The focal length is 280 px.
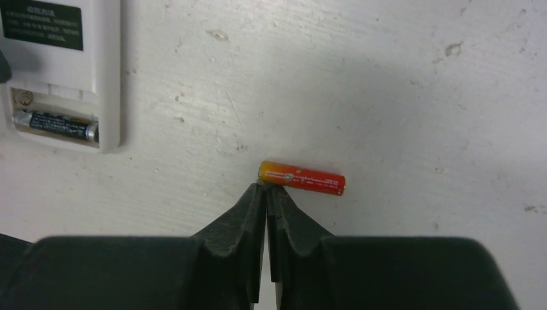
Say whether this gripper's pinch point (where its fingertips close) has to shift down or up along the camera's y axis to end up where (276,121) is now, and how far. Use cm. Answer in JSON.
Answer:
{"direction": "up", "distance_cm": 3.4}

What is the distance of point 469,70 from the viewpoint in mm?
121

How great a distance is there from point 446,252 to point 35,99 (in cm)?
18.1

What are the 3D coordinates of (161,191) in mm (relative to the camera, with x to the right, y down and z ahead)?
(-63, 21, 160)

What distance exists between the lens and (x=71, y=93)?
129 mm

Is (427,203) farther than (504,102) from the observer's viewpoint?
Yes

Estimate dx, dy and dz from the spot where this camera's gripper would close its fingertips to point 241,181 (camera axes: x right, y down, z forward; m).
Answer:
(-0.013, -0.004, 0.002)

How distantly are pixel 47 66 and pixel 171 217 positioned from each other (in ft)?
0.315

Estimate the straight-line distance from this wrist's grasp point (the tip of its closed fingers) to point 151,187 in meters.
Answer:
0.067

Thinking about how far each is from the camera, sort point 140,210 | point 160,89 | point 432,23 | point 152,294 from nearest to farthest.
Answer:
point 152,294 < point 432,23 < point 160,89 < point 140,210

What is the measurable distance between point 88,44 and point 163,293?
12.7cm

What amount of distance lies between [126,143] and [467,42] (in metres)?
0.171

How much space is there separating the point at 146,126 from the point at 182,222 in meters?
0.059

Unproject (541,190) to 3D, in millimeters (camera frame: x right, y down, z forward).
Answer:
(131, 18, 134)

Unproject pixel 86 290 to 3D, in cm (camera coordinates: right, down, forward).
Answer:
(-2.0, 1.5, 3.0)

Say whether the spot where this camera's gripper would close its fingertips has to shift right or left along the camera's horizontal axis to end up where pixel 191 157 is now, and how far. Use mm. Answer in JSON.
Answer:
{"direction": "left", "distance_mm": 40}

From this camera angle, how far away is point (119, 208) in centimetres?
16.7

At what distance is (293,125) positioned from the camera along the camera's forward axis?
138 mm

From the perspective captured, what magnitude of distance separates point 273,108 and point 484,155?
10.3cm

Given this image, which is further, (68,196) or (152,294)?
(68,196)

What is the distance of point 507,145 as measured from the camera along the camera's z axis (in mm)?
129

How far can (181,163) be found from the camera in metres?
0.152

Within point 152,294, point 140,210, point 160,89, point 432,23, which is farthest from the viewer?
point 140,210

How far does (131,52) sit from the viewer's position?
13.5 centimetres

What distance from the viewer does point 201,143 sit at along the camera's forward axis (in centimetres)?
14.7

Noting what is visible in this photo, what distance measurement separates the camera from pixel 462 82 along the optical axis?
123 millimetres
